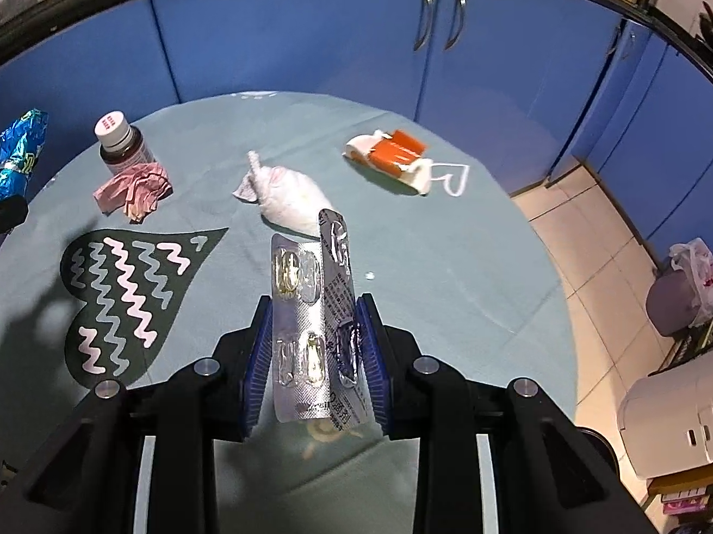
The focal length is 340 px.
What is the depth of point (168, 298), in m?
0.223
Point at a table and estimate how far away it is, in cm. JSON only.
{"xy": [452, 285], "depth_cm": 22.6}
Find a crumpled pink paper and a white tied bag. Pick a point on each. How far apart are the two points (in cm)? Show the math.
Crumpled pink paper: pixel (134, 189), depth ~ 25.7 cm
White tied bag: pixel (287, 195), depth ~ 24.4 cm
Gap across the image ~ 13.6 cm
Depth gap = 25.7 - 24.4 = 1.3 cm
Total distance = sqrt(gap across the image**2 + depth gap**2) = sqrt(13.6**2 + 1.3**2) = 13.7 cm
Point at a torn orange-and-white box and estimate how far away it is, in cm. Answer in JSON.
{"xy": [395, 159], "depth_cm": 26.0}
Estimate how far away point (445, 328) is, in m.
0.207
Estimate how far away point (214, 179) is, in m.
0.289
